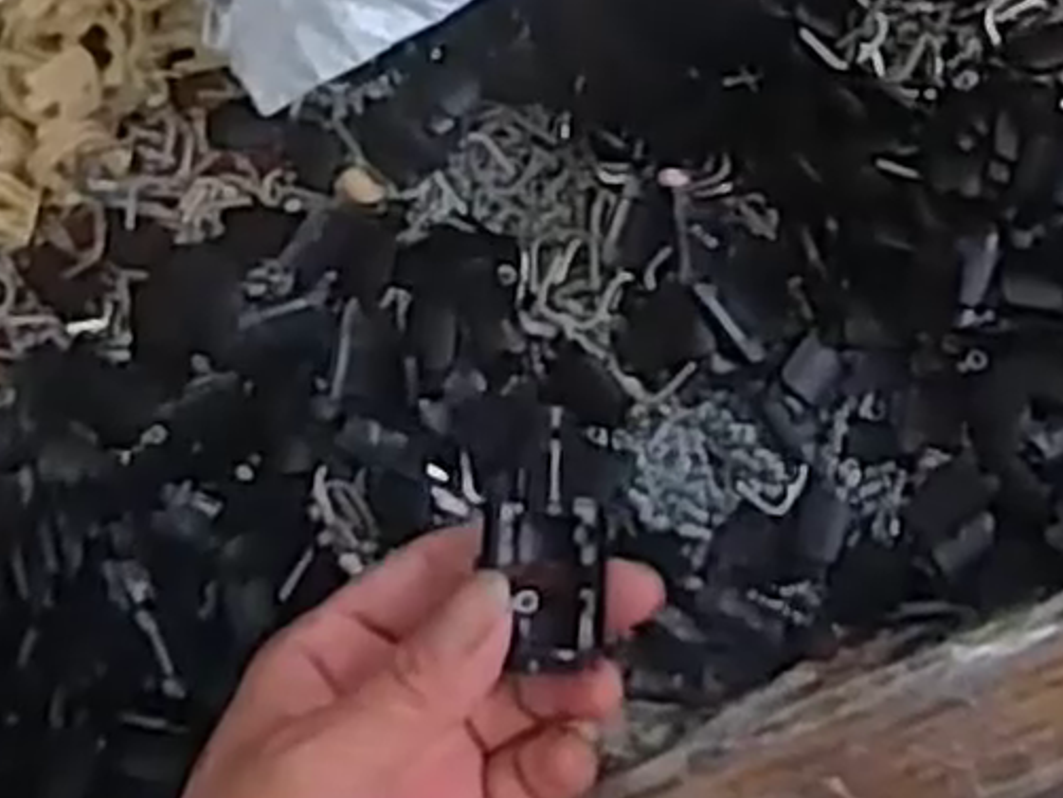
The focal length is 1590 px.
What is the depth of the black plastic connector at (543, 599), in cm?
33.1
